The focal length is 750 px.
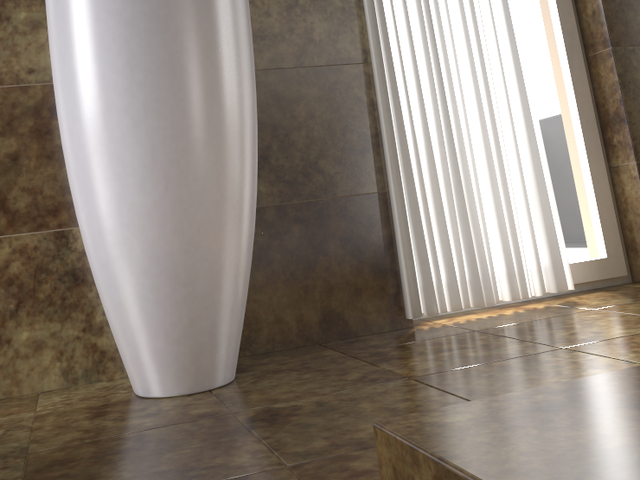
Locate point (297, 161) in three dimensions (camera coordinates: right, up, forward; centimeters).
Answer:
(-6, 21, 197)

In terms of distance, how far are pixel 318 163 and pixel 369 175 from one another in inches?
5.8

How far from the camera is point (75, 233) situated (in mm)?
1789

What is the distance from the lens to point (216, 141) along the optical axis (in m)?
1.48

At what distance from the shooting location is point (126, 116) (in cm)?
142

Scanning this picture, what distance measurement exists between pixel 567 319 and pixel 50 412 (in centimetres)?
118

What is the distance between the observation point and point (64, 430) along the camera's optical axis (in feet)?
4.54

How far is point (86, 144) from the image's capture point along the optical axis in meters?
1.46

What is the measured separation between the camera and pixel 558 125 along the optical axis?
482cm

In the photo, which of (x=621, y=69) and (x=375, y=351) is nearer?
(x=375, y=351)

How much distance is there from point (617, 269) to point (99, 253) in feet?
5.26

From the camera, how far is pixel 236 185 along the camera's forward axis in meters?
1.53

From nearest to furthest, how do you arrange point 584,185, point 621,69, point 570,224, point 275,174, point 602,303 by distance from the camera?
point 275,174 < point 602,303 < point 621,69 < point 584,185 < point 570,224

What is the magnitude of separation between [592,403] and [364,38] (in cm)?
150

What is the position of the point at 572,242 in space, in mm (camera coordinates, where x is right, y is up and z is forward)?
(1547, 1, 4808)

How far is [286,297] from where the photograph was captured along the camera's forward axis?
196 cm

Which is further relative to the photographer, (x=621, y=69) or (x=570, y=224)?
(x=570, y=224)

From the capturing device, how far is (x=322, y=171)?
199 centimetres

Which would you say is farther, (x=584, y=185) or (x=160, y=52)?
(x=584, y=185)

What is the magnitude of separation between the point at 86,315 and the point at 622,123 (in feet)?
5.42

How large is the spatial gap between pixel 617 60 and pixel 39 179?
1.73 meters

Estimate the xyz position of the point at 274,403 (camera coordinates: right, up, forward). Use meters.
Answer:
(-0.08, -0.28, 1.40)

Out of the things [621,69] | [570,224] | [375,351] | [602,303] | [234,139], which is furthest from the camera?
[570,224]
